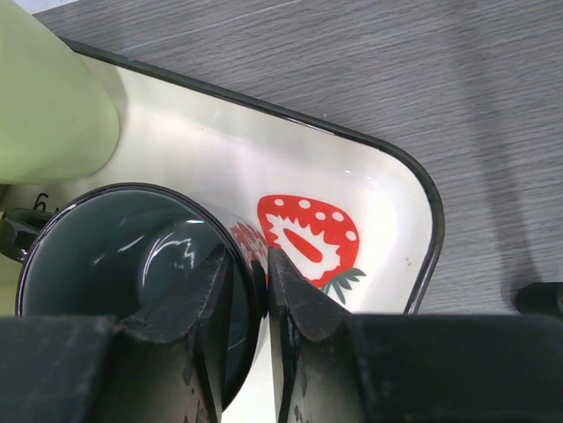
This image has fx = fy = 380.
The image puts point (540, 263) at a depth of 7.8 inches.
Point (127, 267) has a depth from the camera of 7.3 inches.
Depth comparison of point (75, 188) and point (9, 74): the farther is point (75, 188).
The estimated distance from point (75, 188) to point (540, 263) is 10.3 inches.
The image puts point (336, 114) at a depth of 8.5 inches.
